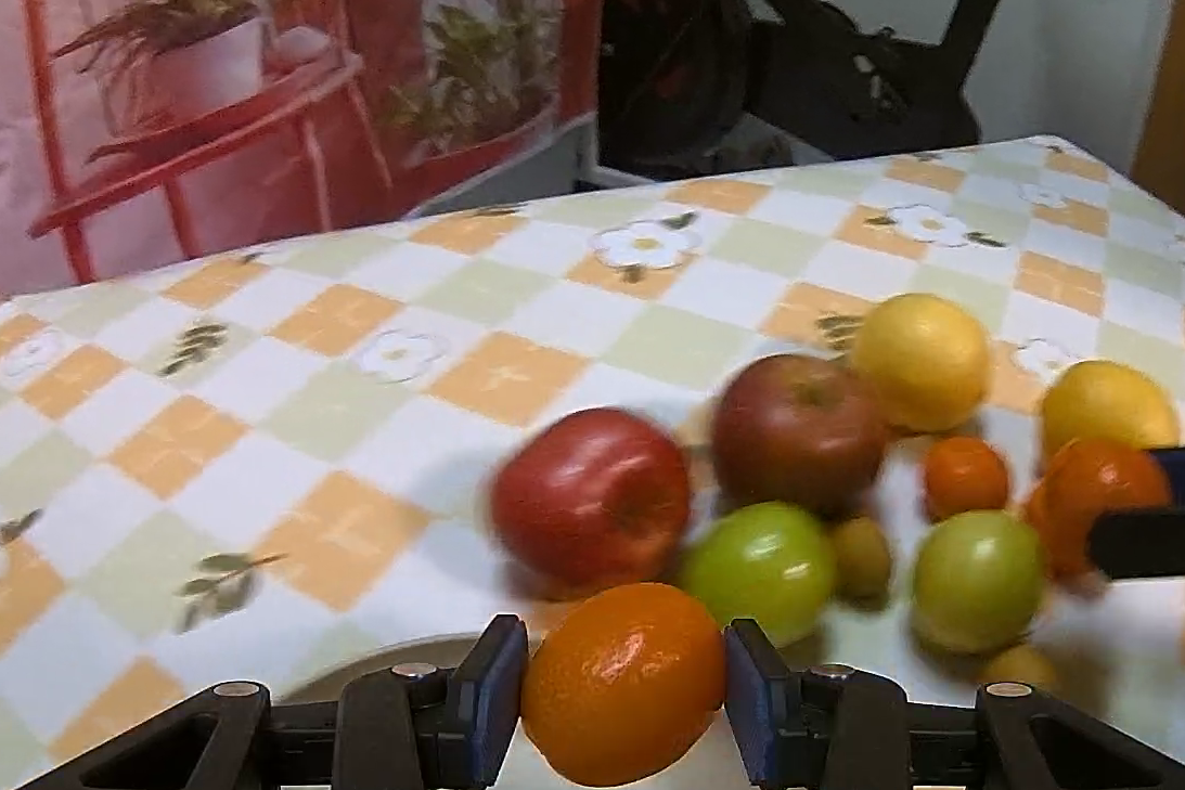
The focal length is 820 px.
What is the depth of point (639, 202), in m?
0.49
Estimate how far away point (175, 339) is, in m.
0.40
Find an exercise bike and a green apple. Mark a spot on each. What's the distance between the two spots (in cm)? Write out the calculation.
Exercise bike: pixel (687, 61), depth ≈ 130.1 cm
Green apple: pixel (765, 560), depth ≈ 23.7 cm
Gap in the image plane ≈ 70.5 cm
Depth gap = 130.1 - 23.7 = 106.4 cm
Distance = √(gap in the image plane² + depth gap²) = √(70.5² + 106.4²) = 127.6 cm
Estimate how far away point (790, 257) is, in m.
0.44
